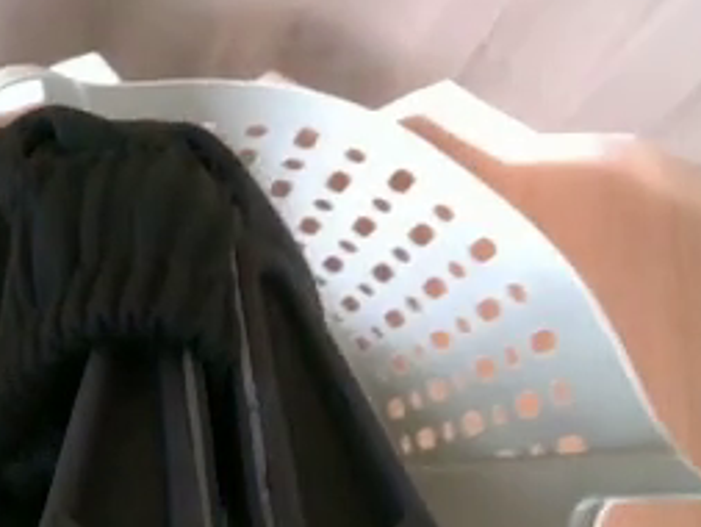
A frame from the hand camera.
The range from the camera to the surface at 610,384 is 58cm.
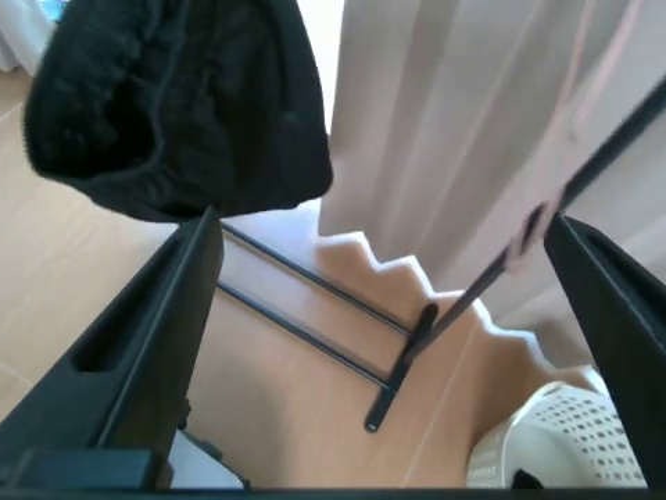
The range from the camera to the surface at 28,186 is 146cm.
